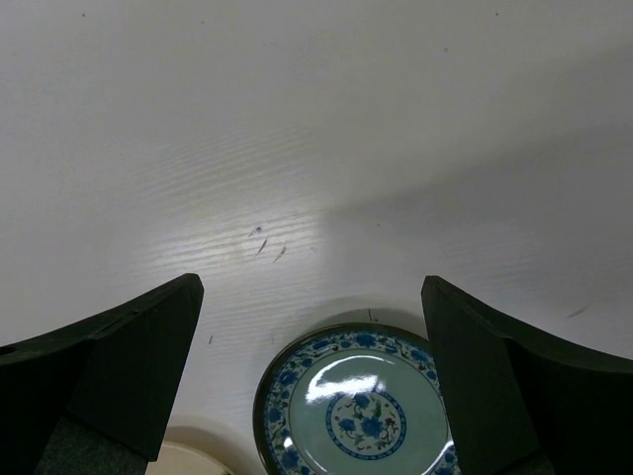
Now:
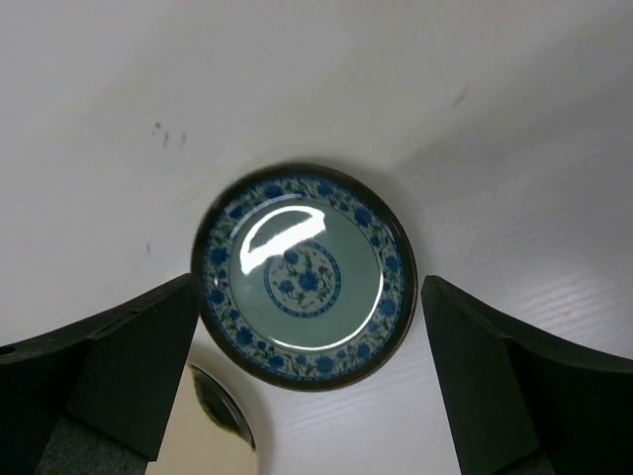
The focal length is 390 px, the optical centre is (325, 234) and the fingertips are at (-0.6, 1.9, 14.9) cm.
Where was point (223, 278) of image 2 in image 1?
[284, 398]
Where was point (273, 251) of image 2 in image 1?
[343, 389]
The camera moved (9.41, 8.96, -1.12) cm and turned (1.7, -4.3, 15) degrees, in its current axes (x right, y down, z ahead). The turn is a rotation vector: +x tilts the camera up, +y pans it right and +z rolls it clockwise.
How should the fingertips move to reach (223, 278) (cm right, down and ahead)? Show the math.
Same point in image 1: (284, 398)
Lens distortion: small
Corrected for the turn = (284, 398) rotated by (-1.7, 4.3, -15) degrees = (359, 413)
Disparity in x = 359 - 223 = 136 px
Pixels from centre = 359 - 325 = 34 px
Depth = (focal length × move right - pixels from centre × move ahead) / disparity = (390 × 9.41 - 34 × (-1.12)) / 136 = (3669.9 - (-38.08)) / 136 = 3707.98 / 136 = 27.3 cm
Right of the camera = (x - centre x) × depth / focal length = (223 - 325) × 27.3 / 390 = -7.1 cm
Down from the camera = (y - centre y) × depth / focal length = (278 - 234) × 27.3 / 390 = 3.1 cm
Offset = (right, down, depth) - fingertips = (-7.1, 3.1, 27.3) - (-0.6, 1.9, 14.9) = (-6.5, 1.2, 12.4) cm
Would the fingertips close on that exact spot? no
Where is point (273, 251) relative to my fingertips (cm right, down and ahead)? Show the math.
Same point in image 1: (343, 389)
Lens distortion: small
Corrected for the turn = (343, 389) rotated by (-1.7, 4.3, -15) degrees = (415, 390)
Disparity in x = 415 - 273 = 142 px
Pixels from centre = 415 - 325 = 90 px
Depth = (focal length × move right - pixels from centre × move ahead) / disparity = (390 × 9.41 - 90 × (-1.12)) / 142 = (3669.9 - (-100.8)) / 142 = 3770.7 / 142 = 26.6 cm
Right of the camera = (x - centre x) × depth / focal length = (273 - 325) × 26.6 / 390 = -3.5 cm
Down from the camera = (y - centre y) × depth / focal length = (251 - 234) × 26.6 / 390 = 1.2 cm
Offset = (right, down, depth) - fingertips = (-3.5, 1.2, 26.6) - (-0.6, 1.9, 14.9) = (-2.9, -0.7, 11.7) cm
Would the fingertips close on that exact spot? no
